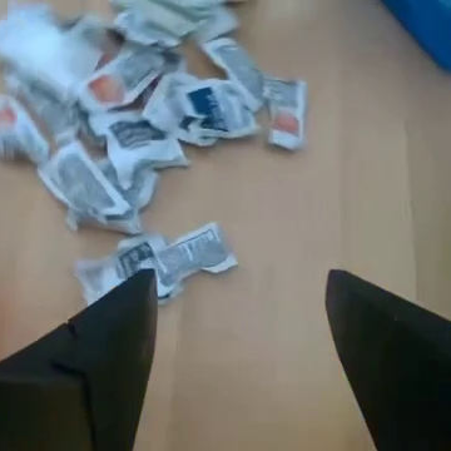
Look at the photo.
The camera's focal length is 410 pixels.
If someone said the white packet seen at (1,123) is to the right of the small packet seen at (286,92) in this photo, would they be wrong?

yes

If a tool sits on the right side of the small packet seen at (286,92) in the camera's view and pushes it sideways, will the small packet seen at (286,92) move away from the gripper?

no

